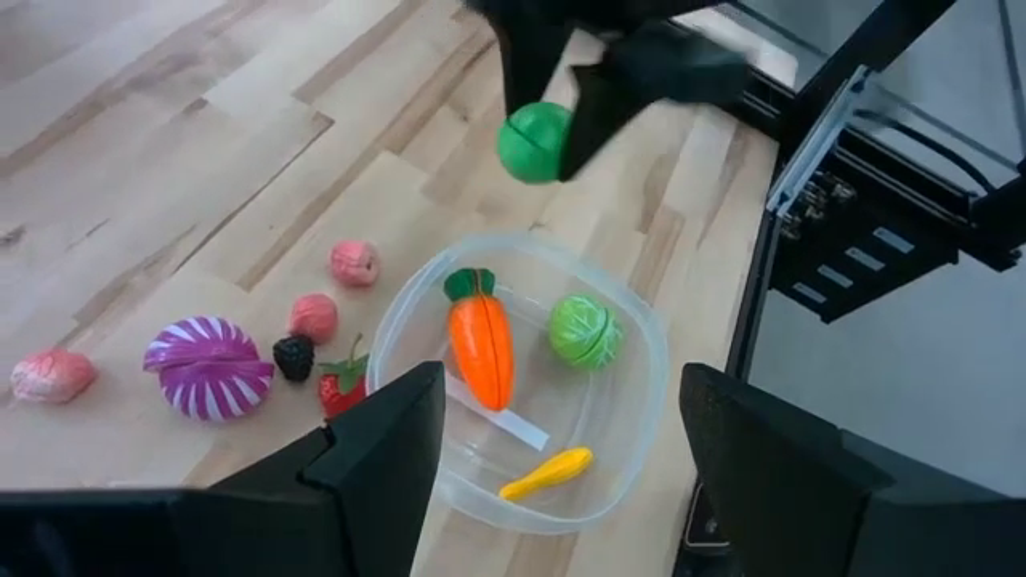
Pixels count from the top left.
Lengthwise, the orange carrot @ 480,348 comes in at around 89 mm.
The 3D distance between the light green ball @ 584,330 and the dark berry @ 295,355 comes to 175 mm.
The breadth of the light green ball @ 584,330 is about 47 mm.
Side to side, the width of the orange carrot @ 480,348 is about 38 mm.
